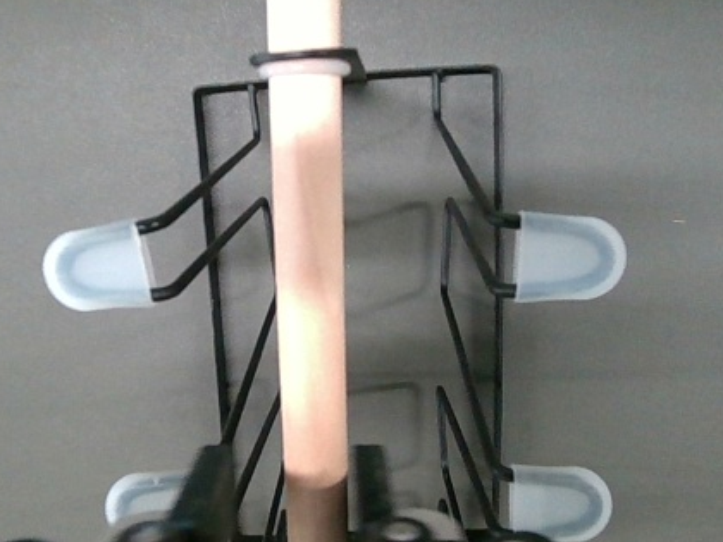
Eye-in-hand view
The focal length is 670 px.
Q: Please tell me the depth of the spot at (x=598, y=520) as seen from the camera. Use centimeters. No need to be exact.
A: 17cm
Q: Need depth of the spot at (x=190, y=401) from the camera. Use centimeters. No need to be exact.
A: 32cm
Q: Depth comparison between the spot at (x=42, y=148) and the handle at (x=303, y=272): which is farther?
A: the spot at (x=42, y=148)
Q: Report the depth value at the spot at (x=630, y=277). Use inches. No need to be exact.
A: 12in
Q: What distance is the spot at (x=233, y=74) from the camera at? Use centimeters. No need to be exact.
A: 29cm
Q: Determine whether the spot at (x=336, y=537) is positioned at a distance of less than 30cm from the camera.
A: yep
